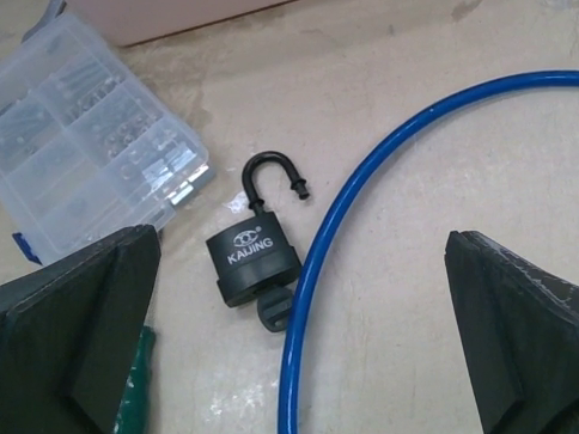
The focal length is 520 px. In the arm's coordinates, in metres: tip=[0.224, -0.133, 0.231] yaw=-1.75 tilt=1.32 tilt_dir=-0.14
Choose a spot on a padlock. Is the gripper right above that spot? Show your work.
Padlock: pixel (255, 257)
Where the gripper would land: (363, 339)
Offset right in the picture ≈ -0.069 m
Offset up in the picture ≈ 0.050 m
Picture right, in the arm's axes = (cos(yaw), sin(yaw)) = (cos(-1.75), sin(-1.75)) = (-0.178, -0.984)
Picture up, in the arm's axes = (-sin(yaw), cos(yaw)) = (0.984, -0.178)
Move = offset right * picture right + offset up * picture up = -0.069 * (-0.178, -0.984) + 0.050 * (0.984, -0.178) = (0.061, 0.059) m
Target = tip + move = (0.224, -0.133) + (0.061, 0.059) = (0.285, -0.074) m
Distance to move = sqrt(0.061^2 + 0.059^2) = 0.085 m
Lined up (within 0.02 m)? 0.085 >= 0.02, so no
